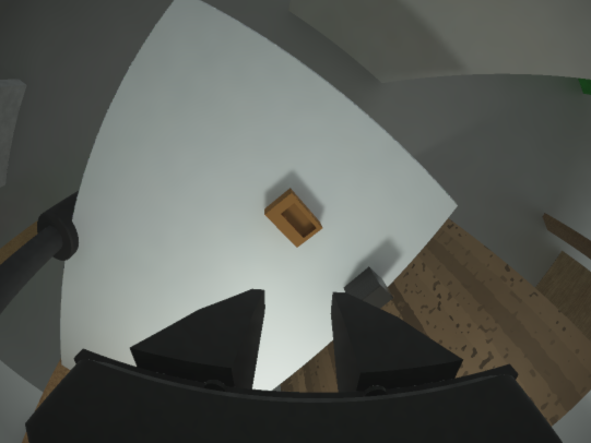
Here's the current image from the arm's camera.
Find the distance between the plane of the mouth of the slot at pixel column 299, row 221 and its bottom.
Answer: Around 1.1 centimeters.
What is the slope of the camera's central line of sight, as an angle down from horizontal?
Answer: Around 65 deg.
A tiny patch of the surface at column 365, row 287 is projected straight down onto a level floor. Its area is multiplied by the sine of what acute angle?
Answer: Around 1 deg.
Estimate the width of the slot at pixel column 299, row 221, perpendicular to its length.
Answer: Around 2.2 centimeters.
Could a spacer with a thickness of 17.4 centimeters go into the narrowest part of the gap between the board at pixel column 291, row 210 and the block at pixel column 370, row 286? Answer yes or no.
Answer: No.
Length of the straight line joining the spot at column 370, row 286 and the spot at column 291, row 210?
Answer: Around 16.4 centimeters.
